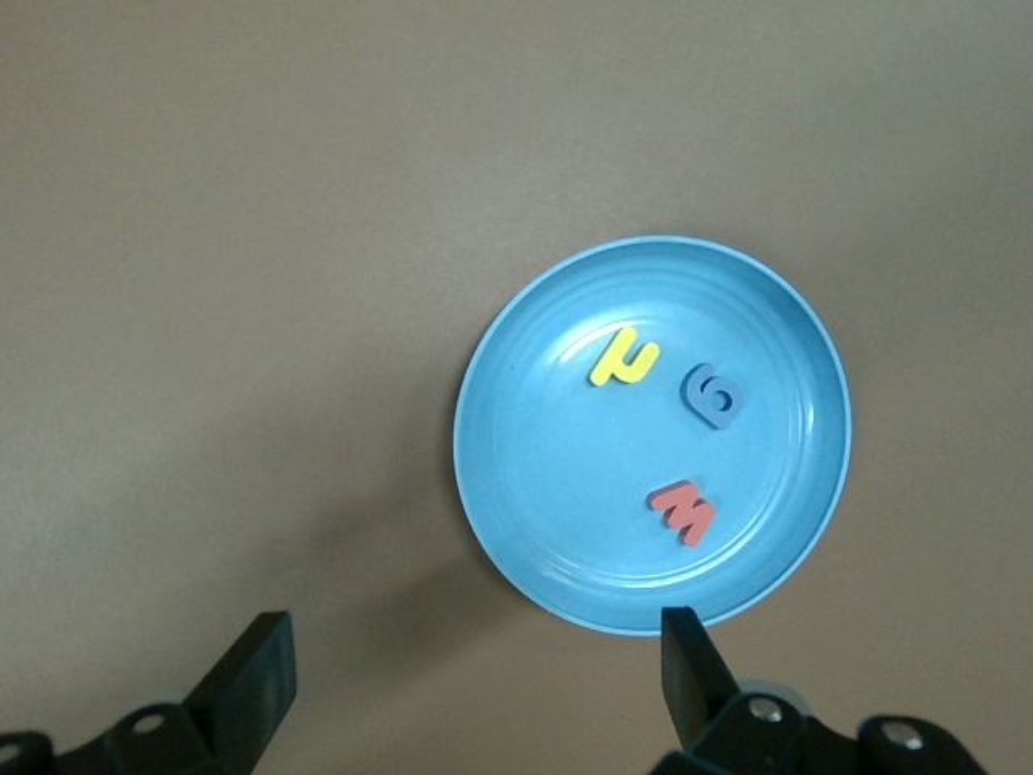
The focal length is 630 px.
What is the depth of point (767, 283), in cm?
30.0
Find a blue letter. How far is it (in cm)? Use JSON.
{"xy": [712, 393], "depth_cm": 31.5}
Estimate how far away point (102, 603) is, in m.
0.312
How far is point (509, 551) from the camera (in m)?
0.306
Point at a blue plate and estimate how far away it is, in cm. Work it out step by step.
Pixel: (533, 533)
Edges: (456, 473), (847, 397)
Size in the image = sqrt((847 - 456)^2 + (473 - 397)^2) = 398 px
Actual size: about 19.6 cm
Depth = focal length * actual size / size in the image = 630 * 19.6 / 398 = 31.0 cm
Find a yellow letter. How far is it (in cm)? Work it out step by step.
Pixel: (617, 356)
Edges: (604, 350), (643, 376)
Size in the image = sqrt((643 - 604)^2 + (376 - 350)^2) = 47 px
Actual size: about 2.3 cm
Depth = focal length * actual size / size in the image = 630 * 2.3 / 47 = 30.8 cm
